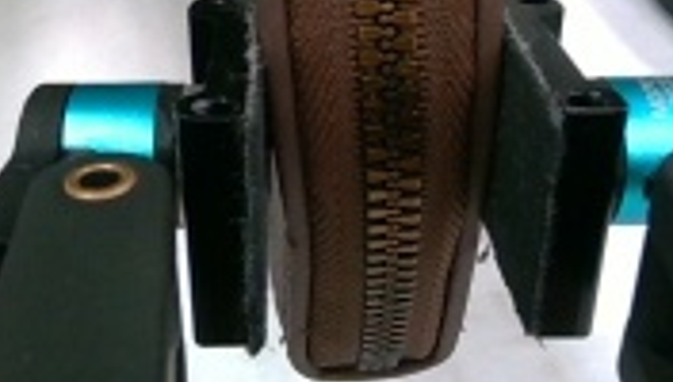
Which sits closer to the camera, the spot at (x=189, y=147) or the spot at (x=13, y=101), in this frame?
Answer: Closer: the spot at (x=189, y=147)
Can you estimate how far the spot at (x=235, y=311) is from the spot at (x=544, y=181)? (in meters)
Answer: About 0.034 m.
So how far away from us is the spot at (x=89, y=192) in this picture? (in meters)
Answer: I'd say 0.070 m.
Q: distance between the spot at (x=177, y=1) and the spot at (x=189, y=147)? (in meters)
Answer: Roughly 0.258 m in a straight line.
Could you estimate how much farther the spot at (x=177, y=1) is from the camera than the spot at (x=544, y=181)? (in meters)
Answer: The spot at (x=177, y=1) is farther by 0.238 m.
Find the depth of the spot at (x=235, y=311). (in meters)
Answer: Its depth is about 0.088 m.
does the camera sit more than 0.032 m from the spot at (x=78, y=204)
Answer: Yes
How far are the spot at (x=13, y=101) and the spot at (x=78, y=204) from each other? (in meters)
Answer: Best guess: 0.239 m.
